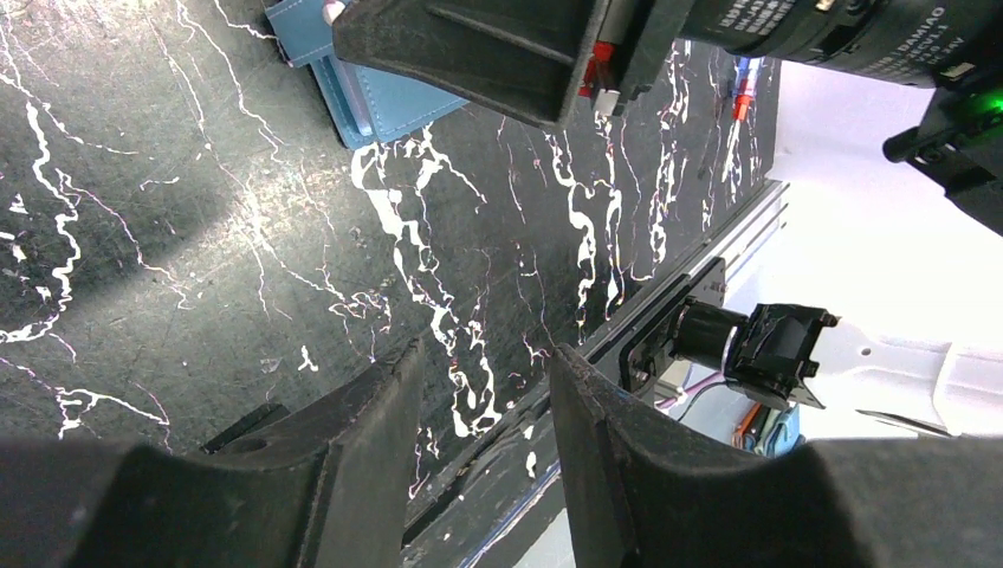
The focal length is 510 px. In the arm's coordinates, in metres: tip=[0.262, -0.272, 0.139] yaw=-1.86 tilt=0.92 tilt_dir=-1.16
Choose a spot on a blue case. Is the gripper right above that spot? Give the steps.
Blue case: at (406, 103)
Where the gripper would land: (293, 262)
Offset right in the image ≈ 0.047 m
Offset up in the image ≈ 0.068 m
Image right, in the arm's axes = (cos(yaw), sin(yaw)) = (cos(-1.86), sin(-1.86)) = (-0.285, -0.958)
Image up, in the arm's axes = (-sin(yaw), cos(yaw)) = (0.958, -0.285)
Move = offset right · image right + offset up · image up = 0.047 · (-0.285, -0.958) + 0.068 · (0.958, -0.285) = (0.052, -0.064) m
Target = tip + move = (0.262, -0.272) + (0.052, -0.064) = (0.314, -0.336) m
Length of the move = √(0.052² + (-0.064)²) = 0.082 m
Lined up (within 0.02 m)? 0.082 ≥ 0.02, so no
